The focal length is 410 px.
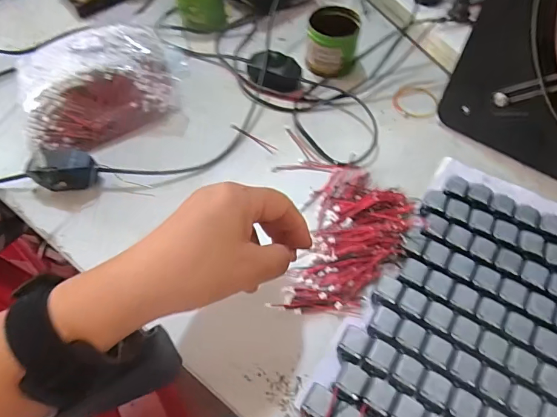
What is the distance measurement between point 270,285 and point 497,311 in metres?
0.168

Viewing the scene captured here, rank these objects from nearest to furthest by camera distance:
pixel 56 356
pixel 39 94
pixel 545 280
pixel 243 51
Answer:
pixel 56 356, pixel 545 280, pixel 39 94, pixel 243 51

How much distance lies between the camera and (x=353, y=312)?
0.309 m

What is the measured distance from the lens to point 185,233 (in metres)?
0.223

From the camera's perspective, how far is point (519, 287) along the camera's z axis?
30.1 cm

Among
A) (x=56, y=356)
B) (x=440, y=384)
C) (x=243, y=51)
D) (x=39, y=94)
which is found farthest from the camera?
(x=243, y=51)

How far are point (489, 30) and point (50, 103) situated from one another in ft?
1.285

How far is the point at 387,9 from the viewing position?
50.2 cm

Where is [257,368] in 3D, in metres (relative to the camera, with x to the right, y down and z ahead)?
(-0.015, 0.114, 0.292)

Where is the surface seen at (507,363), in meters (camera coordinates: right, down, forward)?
(0.156, 0.106, 0.276)

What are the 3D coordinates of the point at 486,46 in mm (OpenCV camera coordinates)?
(174, -135, 337)

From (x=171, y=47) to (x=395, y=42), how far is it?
25.5cm

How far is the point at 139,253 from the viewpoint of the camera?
0.721ft

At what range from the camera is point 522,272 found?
0.308 metres

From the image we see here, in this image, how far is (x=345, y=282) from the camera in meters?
0.315

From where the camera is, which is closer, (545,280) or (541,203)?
(545,280)

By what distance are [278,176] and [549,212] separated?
0.233 metres

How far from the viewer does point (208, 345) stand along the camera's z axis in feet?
0.976

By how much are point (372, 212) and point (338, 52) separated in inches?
7.18

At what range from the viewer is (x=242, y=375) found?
28.9cm

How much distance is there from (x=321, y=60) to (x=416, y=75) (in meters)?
0.108

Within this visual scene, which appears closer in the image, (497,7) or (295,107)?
(497,7)

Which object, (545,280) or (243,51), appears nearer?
(545,280)
